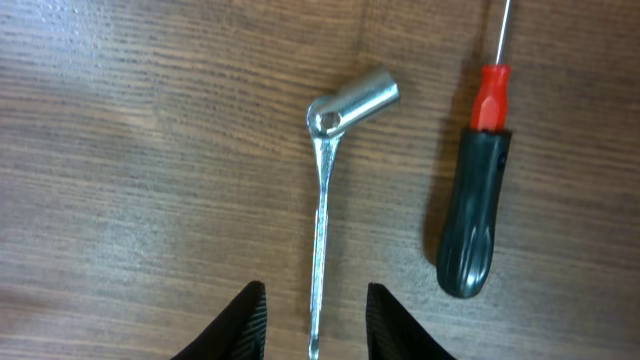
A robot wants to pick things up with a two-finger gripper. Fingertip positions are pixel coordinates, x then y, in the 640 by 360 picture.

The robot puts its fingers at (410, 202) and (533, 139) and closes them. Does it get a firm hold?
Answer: Yes

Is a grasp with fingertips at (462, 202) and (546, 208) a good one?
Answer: No

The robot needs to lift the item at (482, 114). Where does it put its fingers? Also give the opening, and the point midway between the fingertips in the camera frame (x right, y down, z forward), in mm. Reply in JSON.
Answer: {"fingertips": [[422, 183], [509, 186]], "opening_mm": 39, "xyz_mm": [65, 3, 140]}

